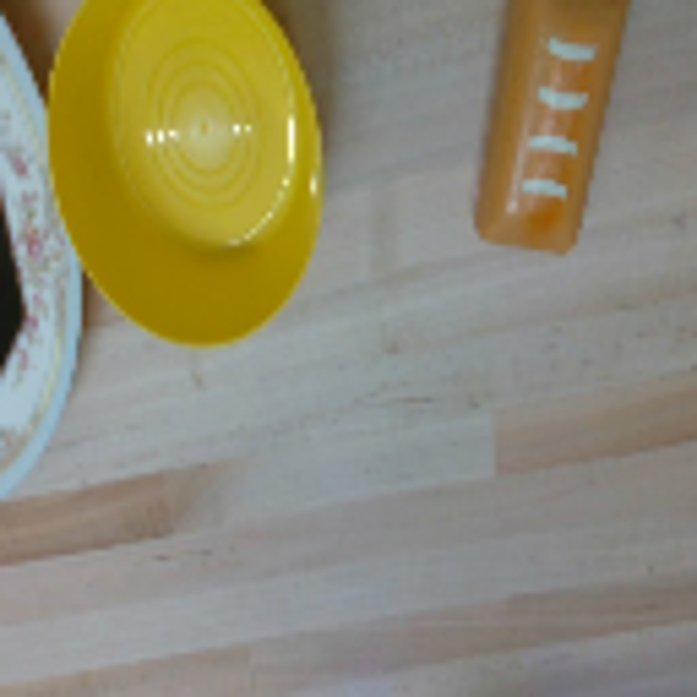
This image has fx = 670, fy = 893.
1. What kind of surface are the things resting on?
They are on a light wooden surface made of joined strips.
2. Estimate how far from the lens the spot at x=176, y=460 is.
about 365 mm
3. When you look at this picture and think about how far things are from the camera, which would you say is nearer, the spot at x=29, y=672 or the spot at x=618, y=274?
the spot at x=618, y=274
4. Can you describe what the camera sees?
A shiny yellow dish with concentric rings sits toward the upper left, next to part of a white plate or dish with a floral border at the left edge. At the upper right is an orange object with a row of four pale marks. The rest of the view is mostly bare wood.
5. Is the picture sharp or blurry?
It is rather blurry and low in resolution, with fine details softened.
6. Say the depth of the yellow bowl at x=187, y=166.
about 309 mm
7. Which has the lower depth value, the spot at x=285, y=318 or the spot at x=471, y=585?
the spot at x=285, y=318
